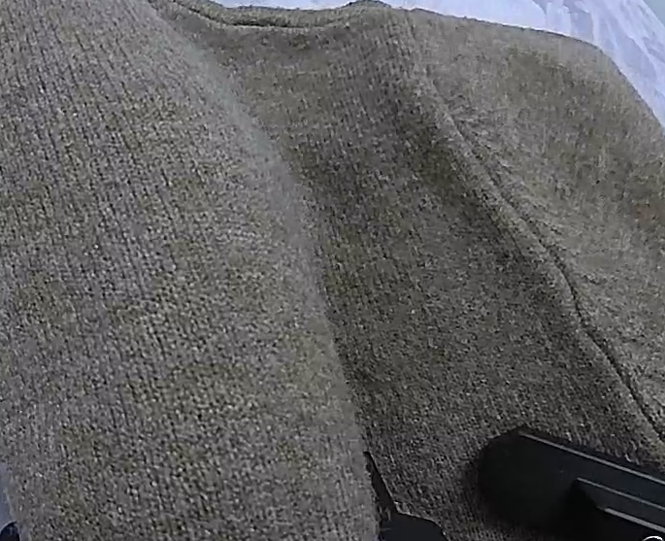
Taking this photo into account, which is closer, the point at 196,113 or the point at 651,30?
the point at 196,113

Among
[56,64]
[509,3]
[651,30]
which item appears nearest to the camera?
[56,64]

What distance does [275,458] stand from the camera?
0.259ft

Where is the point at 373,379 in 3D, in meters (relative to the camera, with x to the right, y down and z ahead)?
(0.009, 0.022, 0.122)

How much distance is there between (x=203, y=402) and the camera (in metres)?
0.080

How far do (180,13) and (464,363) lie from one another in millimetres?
131

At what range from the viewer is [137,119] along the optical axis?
97 mm

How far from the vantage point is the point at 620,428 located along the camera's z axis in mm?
108

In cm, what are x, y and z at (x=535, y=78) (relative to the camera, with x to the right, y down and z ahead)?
(5.9, -5.4, 15.9)

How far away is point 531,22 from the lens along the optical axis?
1.583 ft

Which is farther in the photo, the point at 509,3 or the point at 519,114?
the point at 509,3

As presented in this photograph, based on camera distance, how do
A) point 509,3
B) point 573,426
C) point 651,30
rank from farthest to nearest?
point 651,30, point 509,3, point 573,426

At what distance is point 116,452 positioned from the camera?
0.242 ft

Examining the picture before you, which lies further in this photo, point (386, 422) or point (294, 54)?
point (294, 54)

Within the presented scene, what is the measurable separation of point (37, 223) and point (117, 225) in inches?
0.52

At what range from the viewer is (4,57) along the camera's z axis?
91 mm

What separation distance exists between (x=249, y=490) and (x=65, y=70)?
0.076 metres

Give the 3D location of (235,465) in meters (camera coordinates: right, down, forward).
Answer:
(-0.012, 0.026, 0.076)

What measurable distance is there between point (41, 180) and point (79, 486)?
0.048 m

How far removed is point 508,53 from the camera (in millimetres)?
164

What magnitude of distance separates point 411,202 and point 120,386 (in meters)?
0.088

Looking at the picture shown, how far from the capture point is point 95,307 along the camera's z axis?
8.2 centimetres

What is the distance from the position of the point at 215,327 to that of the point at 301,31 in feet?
0.405
